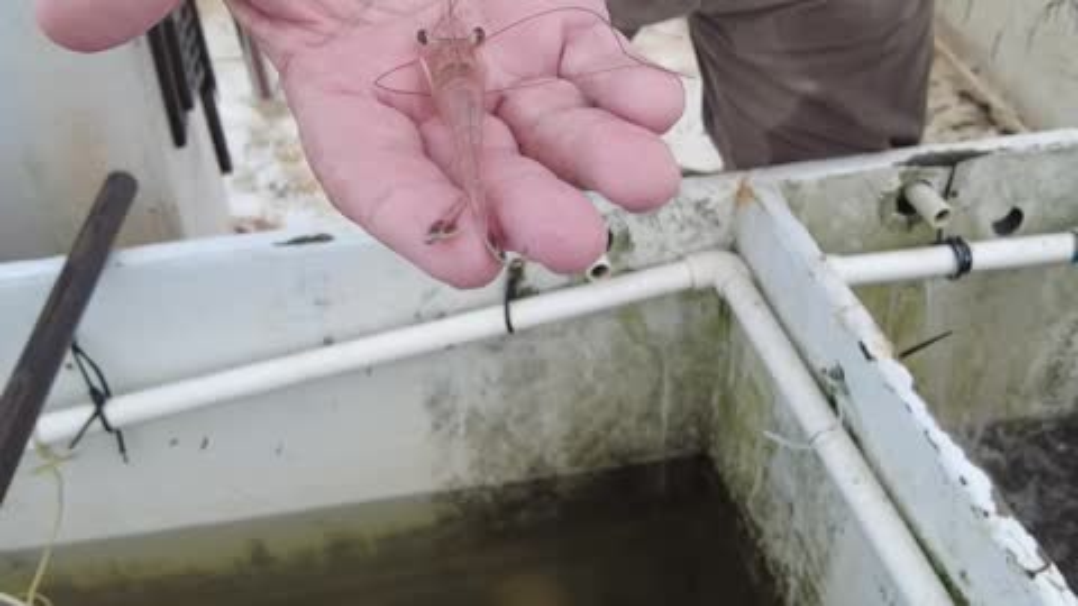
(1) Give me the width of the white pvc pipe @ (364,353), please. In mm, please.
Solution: Probably around 29 millimeters.
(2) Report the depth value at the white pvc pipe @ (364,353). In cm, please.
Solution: About 191.3 centimeters.
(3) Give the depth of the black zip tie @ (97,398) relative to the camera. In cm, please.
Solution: The camera is 190.7 centimeters from the black zip tie @ (97,398).
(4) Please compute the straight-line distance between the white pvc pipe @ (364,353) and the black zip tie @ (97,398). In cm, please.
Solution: roughly 28.7 centimeters
